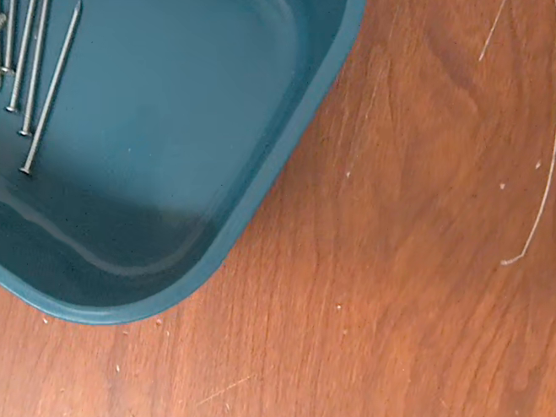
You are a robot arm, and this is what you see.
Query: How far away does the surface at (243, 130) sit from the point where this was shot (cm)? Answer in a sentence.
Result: Seen from the camera, the surface at (243, 130) lies at a depth of 26.2 centimeters.
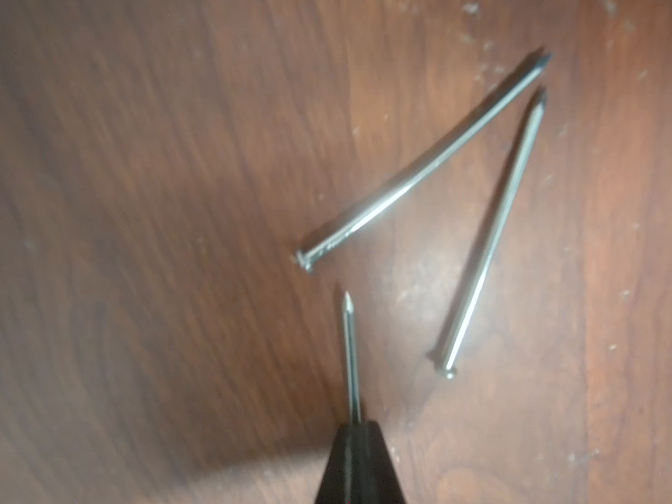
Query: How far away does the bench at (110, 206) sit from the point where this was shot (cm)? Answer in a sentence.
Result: Seen from the camera, the bench at (110, 206) lies at a depth of 7.4 centimeters.
